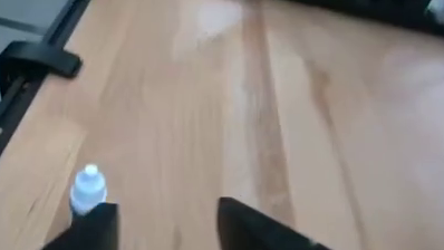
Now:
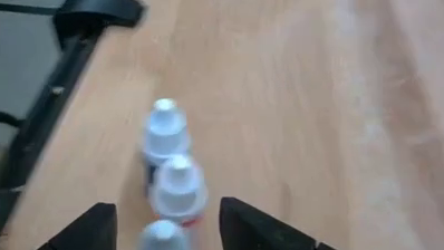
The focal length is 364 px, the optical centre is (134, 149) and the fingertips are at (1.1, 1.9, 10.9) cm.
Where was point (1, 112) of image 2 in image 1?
out of view
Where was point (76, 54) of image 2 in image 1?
[18, 96]
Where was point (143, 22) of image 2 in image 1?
[79, 76]
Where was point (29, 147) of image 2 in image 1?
out of view
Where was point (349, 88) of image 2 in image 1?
[235, 155]
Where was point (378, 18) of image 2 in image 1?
[262, 99]
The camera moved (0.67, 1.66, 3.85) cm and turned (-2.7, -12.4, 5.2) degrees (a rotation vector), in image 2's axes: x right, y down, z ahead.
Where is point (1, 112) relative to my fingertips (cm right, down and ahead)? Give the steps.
In image 1: out of view, so can't triangulate
Estimated depth ≈ 18.0 cm
Right of the camera = (x - centre x) * depth / focal length = (1 - 134) * 18.0 / 364 = -6.6 cm
Down from the camera = (y - centre y) * depth / focal length = (112 - 149) * 18.0 / 364 = -1.8 cm
From the fingertips = (right, down, depth) - fingertips = (-6.6, -1.8, 18.0) - (1.1, 1.9, 10.9) = (-7.7, -3.7, 7.1) cm
If I closed now, would that point be between the fingertips? no
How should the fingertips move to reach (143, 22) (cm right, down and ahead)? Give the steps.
In image 1: (79, 76)
Lens distortion: small
Corrected for the turn = (79, 76) rotated by (2.7, 12.4, -5.2) degrees = (151, 61)
Parallax in y = 61 - 22 = 39 px
Pixels from centre = 61 - 149 = -88 px
Depth = (focal length * move down - pixels from centre * move ahead) / parallax = (364 * 1.66 - (-88) * 3.85) / 39 = (604.24 - (-338.8)) / 39 = 943.04 / 39 = 24.2 cm
Right of the camera = (x - centre x) * depth / focal length = (143 - 134) * 24.2 / 364 = 0.6 cm
Down from the camera = (y - centre y) * depth / focal length = (22 - 149) * 24.2 / 364 = -8.4 cm
From the fingertips = (right, down, depth) - fingertips = (0.6, -8.4, 24.2) - (1.1, 1.9, 10.9) = (-0.5, -10.3, 13.3) cm
If I closed now, would that point be between the fingertips? no
